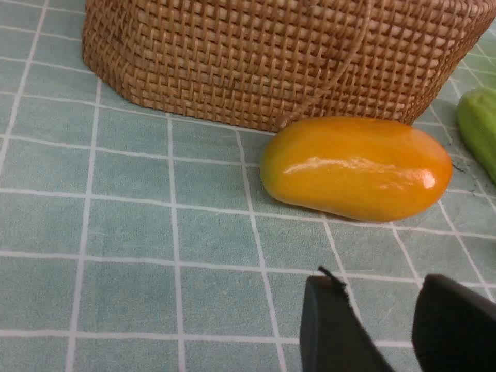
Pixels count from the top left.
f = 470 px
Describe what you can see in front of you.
A shiny yellow-orange fruit-like object lies beside a brown woven basket on a blue-green surface with pale grid lines, with part of a green object at the right edge and dark gripper fingers at the bottom.
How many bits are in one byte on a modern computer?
Eight bits
Measure longest side of the mango at (354, 168).
Measured along its longest side, the mango at (354, 168) is about 4.4 in.
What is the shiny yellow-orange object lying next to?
A brown woven basket
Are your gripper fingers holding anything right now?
No, the gripper fingers are empty.
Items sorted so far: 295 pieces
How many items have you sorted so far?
295 pieces
I'm about to grab the mango at (354, 168). How wide is it?
The mango at (354, 168) measures 2.4 in across.
